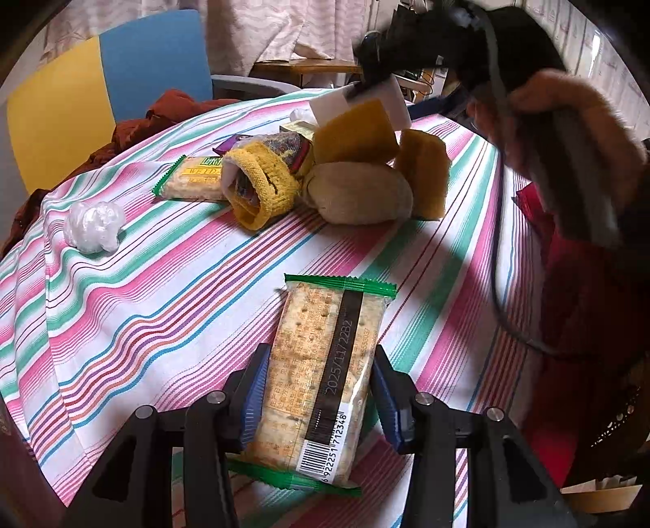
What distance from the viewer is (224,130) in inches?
10.64

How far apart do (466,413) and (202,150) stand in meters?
0.325

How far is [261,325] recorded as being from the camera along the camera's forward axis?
132 millimetres

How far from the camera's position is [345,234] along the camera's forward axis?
0.180m

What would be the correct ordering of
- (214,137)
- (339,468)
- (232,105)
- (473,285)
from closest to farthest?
(339,468), (473,285), (214,137), (232,105)

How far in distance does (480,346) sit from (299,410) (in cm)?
12.1

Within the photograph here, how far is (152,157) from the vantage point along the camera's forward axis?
0.231 meters

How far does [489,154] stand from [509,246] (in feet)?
1.068

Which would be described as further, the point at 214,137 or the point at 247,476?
the point at 214,137

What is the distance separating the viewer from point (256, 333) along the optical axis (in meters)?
0.129

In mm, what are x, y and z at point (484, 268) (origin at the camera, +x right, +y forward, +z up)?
(137, 174, 13)

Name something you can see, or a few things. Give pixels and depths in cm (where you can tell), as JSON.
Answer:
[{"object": "crumpled white plastic ball", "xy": [94, 232]}, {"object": "striped tablecloth", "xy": [163, 309], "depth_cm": 13.1}, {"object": "red garment", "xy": [577, 309]}, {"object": "white foam block", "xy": [382, 98]}, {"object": "beige roll", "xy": [358, 195], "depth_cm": 16.3}, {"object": "yellow knitted cuff", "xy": [260, 191], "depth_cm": 15.0}]

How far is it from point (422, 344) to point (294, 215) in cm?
13.0

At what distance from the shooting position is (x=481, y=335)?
0.139 metres

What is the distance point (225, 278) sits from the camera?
5.84 inches

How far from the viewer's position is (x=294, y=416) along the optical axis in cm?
8.9

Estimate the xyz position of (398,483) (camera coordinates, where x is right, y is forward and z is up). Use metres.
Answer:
(0.038, 0.087, -0.096)
